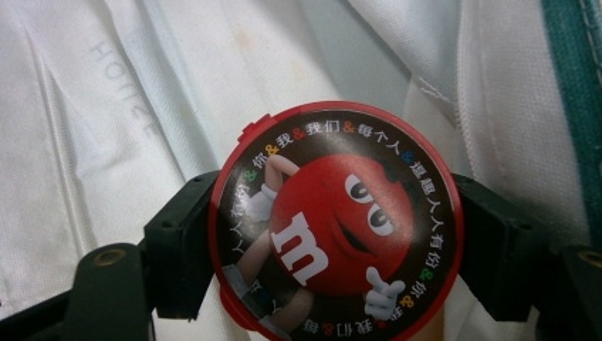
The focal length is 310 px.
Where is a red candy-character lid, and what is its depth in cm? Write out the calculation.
Position in the image: (335, 213)
Opposite edges: (210, 220), (462, 220)
Span in pixels = 462 - 210 = 252 px
Actual span ≈ 5.6 cm
Distance from the camera = focal length * actual span / span in pixels = 310 * 5.6 / 252 = 6.9 cm
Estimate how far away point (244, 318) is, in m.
0.07
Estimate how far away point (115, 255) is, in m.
0.06
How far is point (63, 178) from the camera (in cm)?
13.9
